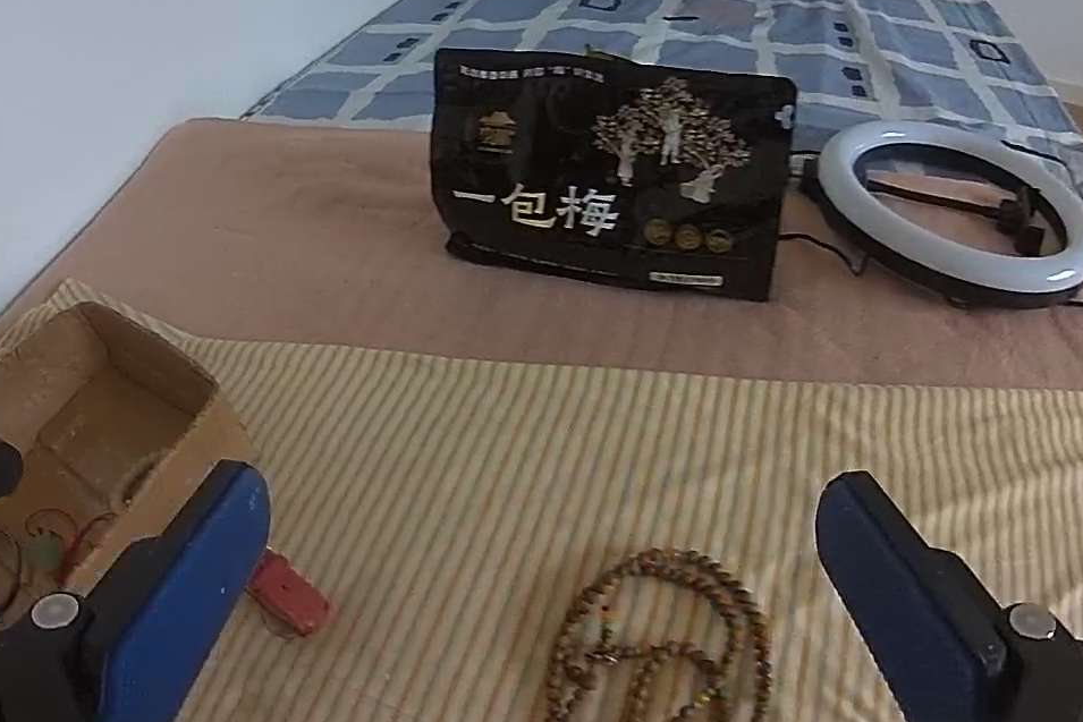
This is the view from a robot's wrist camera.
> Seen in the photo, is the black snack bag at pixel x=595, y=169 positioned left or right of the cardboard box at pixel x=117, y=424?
right
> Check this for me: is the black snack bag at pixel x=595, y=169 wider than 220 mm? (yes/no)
no
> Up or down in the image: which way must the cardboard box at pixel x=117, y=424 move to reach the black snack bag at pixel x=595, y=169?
up
